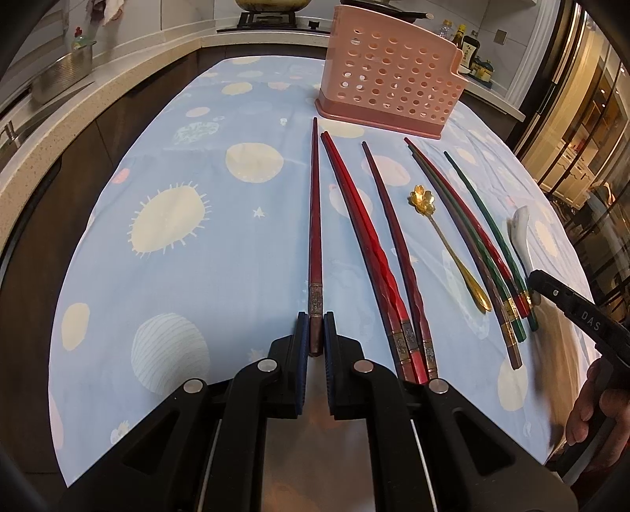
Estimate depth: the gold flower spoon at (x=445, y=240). Around 17.9cm.
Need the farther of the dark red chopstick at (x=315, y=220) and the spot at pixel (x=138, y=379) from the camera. the dark red chopstick at (x=315, y=220)
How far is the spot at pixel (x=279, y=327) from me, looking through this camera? Its depth is about 12.4cm.
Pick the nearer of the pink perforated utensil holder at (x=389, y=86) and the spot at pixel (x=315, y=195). Looks like the spot at pixel (x=315, y=195).
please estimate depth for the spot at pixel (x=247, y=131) Its depth is about 21.6cm.
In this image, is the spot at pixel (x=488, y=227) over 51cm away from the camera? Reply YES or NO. NO
